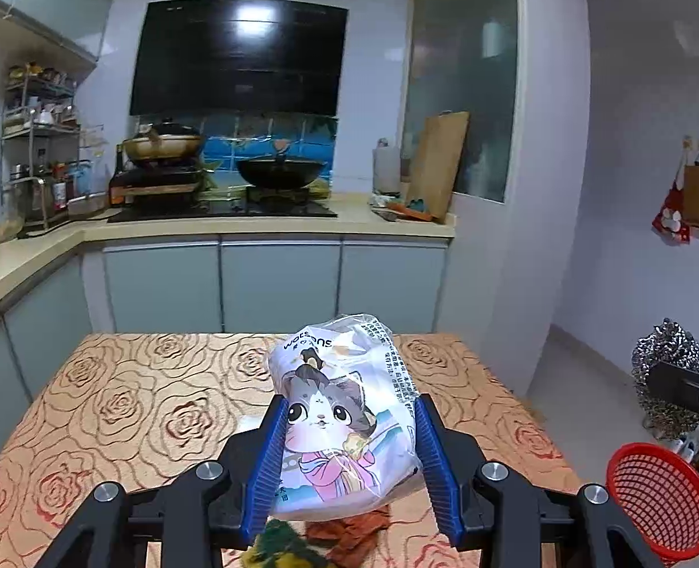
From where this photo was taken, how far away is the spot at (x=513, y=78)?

Approx. 32in.

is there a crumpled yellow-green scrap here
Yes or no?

Yes.

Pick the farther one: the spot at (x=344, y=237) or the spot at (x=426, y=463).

The spot at (x=344, y=237).

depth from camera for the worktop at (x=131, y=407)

Approx. 13in.

